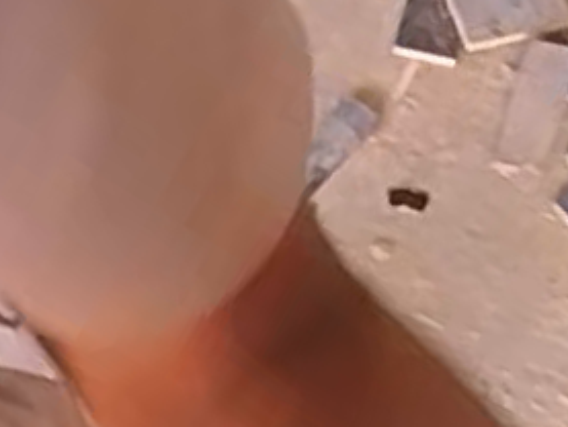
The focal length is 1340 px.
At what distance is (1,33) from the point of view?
0.194 meters

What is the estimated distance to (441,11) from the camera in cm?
193.9

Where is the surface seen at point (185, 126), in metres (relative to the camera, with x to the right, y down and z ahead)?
(-0.017, -0.015, 0.229)

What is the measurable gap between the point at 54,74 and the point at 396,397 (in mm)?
92

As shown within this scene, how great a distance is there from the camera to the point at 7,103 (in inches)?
7.89

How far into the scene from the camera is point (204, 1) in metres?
0.234

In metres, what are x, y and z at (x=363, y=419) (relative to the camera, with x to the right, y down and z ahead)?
(0.014, 0.037, 0.241)

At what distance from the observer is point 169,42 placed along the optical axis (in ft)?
0.730

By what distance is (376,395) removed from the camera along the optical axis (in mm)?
249

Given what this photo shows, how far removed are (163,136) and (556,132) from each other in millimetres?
1648

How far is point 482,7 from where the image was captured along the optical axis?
1.908 m

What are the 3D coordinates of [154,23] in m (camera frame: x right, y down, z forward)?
(-0.021, -0.031, 0.219)

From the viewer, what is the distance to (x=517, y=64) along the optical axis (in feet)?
6.100

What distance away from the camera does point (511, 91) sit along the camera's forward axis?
6.087 ft
